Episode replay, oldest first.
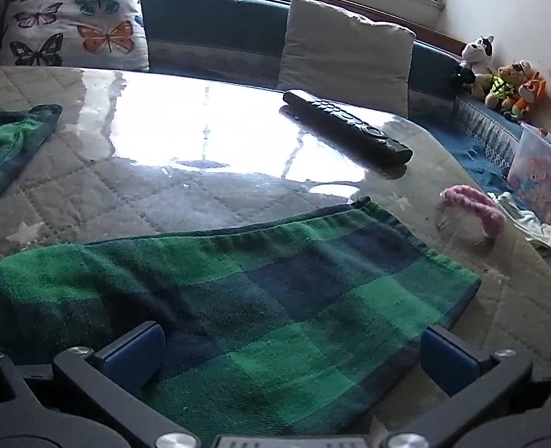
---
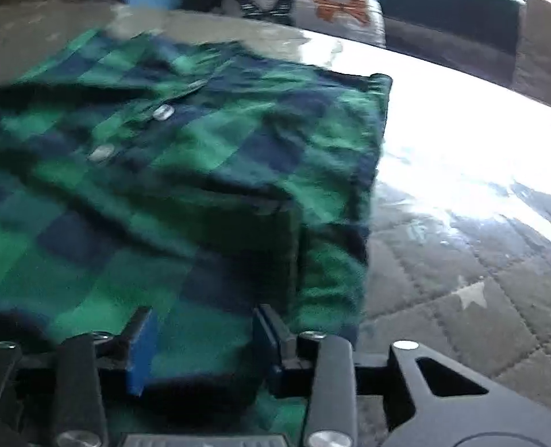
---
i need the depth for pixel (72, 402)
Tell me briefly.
I'd say 63 mm.
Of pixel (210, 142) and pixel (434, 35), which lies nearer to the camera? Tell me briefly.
Pixel (210, 142) is in front.
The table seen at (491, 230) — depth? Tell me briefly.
I'd say 257 mm.
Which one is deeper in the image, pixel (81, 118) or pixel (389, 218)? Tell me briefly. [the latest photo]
I'd go with pixel (81, 118).
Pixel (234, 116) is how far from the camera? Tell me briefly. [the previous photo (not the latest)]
The depth is 387 mm.
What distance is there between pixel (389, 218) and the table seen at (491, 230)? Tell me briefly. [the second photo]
That's roughly 75 mm.
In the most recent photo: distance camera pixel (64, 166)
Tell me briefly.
The depth is 233 mm.
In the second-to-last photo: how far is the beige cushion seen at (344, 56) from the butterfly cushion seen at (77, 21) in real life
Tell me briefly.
Roughly 1114 mm in a straight line.
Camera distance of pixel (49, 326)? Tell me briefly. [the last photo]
Roughly 153 mm.
